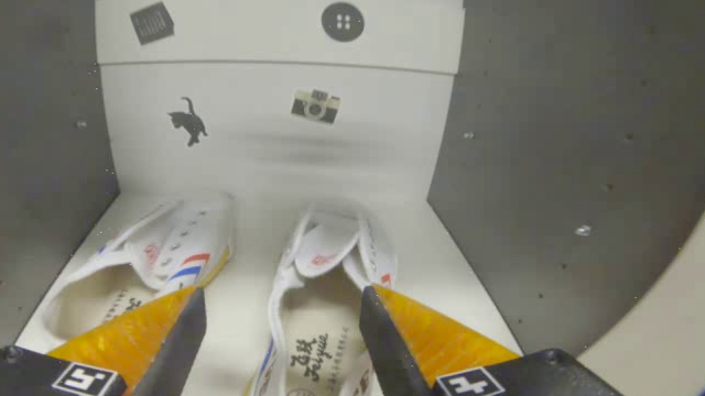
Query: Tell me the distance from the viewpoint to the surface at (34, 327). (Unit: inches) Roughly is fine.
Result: approximately 6 inches
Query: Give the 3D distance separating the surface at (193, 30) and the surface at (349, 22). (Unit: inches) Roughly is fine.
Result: approximately 5 inches
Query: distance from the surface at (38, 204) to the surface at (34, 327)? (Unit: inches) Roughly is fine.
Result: approximately 4 inches
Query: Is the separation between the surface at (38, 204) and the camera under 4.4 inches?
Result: no
